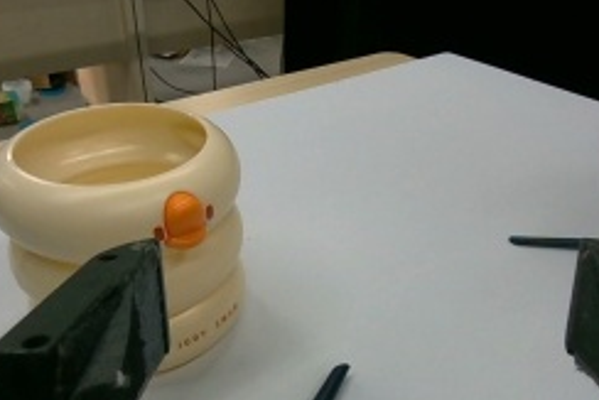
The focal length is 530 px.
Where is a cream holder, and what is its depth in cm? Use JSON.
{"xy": [114, 190], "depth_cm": 19.2}
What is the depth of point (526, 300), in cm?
30.3
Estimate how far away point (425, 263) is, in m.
0.327
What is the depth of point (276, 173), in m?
0.411
